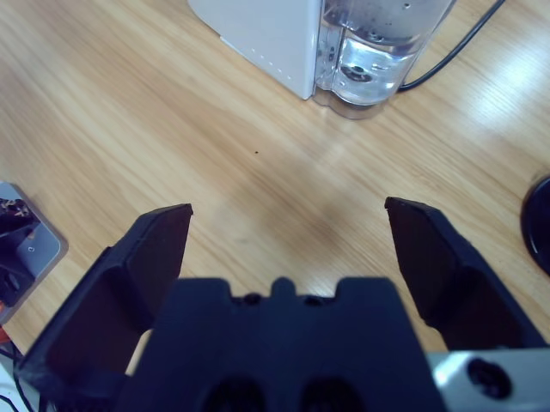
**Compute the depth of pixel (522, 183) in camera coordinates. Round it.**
Close to 24 cm.

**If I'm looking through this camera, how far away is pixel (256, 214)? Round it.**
The camera is 25 cm from pixel (256, 214).

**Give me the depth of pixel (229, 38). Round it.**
The camera is 27 cm from pixel (229, 38).

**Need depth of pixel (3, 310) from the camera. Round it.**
24 cm from the camera.

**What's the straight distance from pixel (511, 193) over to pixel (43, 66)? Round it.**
53 cm or so.

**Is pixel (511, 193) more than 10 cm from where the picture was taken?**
Yes.

